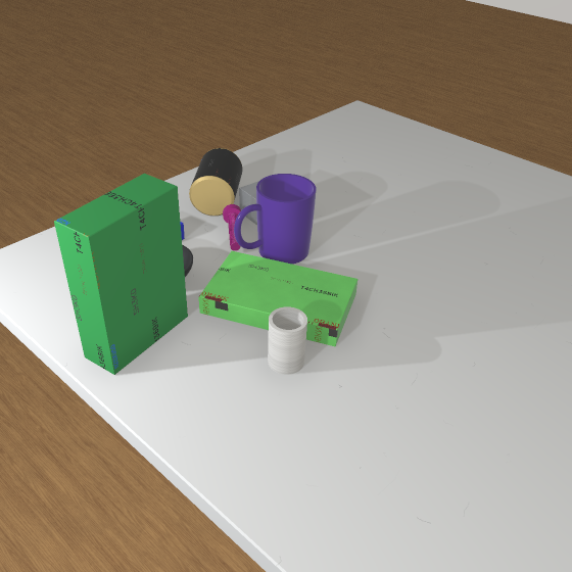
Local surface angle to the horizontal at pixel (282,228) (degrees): 88
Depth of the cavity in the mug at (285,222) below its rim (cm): 10.7
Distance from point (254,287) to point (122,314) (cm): 19.5
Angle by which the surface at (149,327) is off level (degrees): 90
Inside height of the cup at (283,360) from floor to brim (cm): 6.5
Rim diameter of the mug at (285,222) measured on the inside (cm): 7.8
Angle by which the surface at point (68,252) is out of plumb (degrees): 0
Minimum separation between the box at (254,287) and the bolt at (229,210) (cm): 3.0
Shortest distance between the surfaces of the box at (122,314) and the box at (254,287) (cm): 1.7
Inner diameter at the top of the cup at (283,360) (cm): 3.7
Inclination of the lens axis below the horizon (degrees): 38
